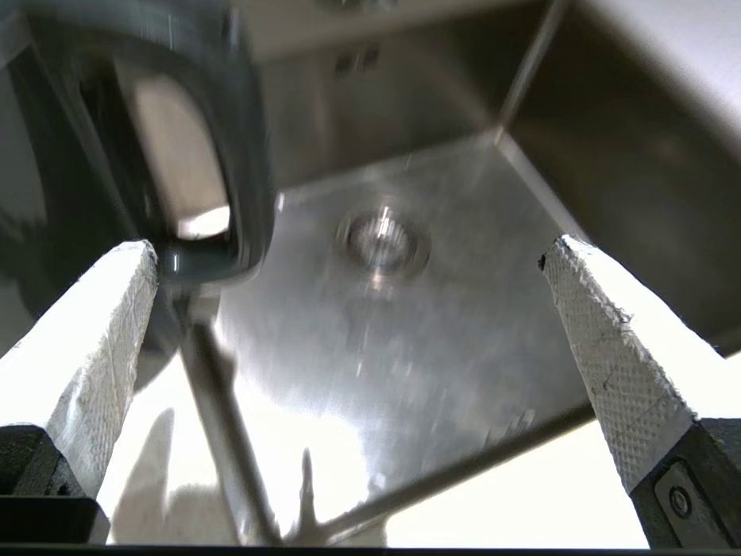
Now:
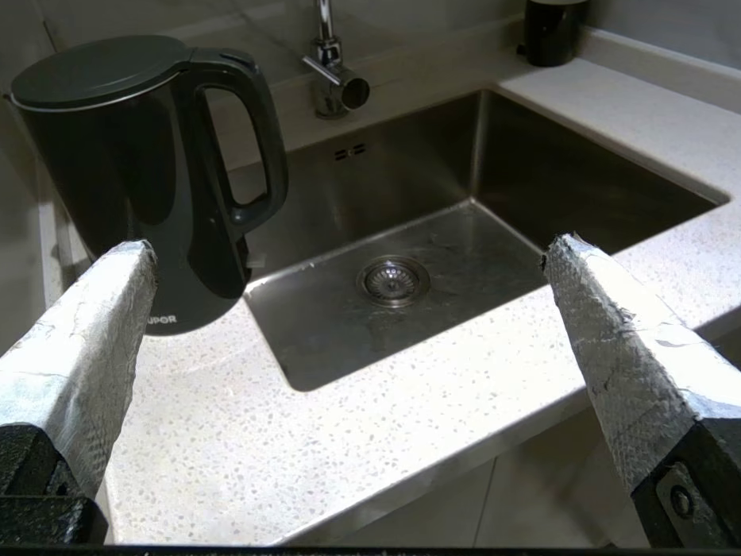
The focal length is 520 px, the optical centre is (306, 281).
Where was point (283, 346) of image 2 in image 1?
[234, 328]
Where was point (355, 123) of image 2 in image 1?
[370, 19]
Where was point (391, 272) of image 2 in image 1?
[382, 227]
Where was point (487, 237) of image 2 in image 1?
[509, 192]
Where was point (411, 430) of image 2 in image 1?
out of view
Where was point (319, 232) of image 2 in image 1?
[296, 164]
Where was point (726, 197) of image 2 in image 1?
out of view
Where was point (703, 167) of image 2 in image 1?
out of view
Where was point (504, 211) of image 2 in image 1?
[538, 160]
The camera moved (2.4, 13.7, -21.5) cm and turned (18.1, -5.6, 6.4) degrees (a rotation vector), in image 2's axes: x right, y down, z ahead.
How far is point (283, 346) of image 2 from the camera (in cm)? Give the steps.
Match in image 1: (234, 328)
Lens distortion: small
With the camera's turn undone = (234, 328) rotated by (-18.1, 5.6, -6.4) degrees = (297, 509)
Parallax in y = 509 - 346 = 163 px
Pixels from centre = 509 - 281 = 228 px
Depth = (focal length * move down - pixels from centre * move ahead) / parallax = (520 * 13.7 - 228 * (-21.5)) / 163 = (7124 - (-4902)) / 163 = 12026 / 163 = 73.8 cm
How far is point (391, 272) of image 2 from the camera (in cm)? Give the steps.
Match in image 1: (382, 227)
Lens distortion: small
With the camera's turn undone = (382, 227) rotated by (-18.1, 5.6, -6.4) degrees = (439, 382)
Parallax in y = 382 - 272 = 110 px
Pixels from centre = 382 - 281 = 101 px
Depth = (focal length * move down - pixels from centre * move ahead) / parallax = (520 * 13.7 - 101 * (-21.5)) / 110 = (7124 - (-2171.5)) / 110 = 9295.5 / 110 = 84.5 cm
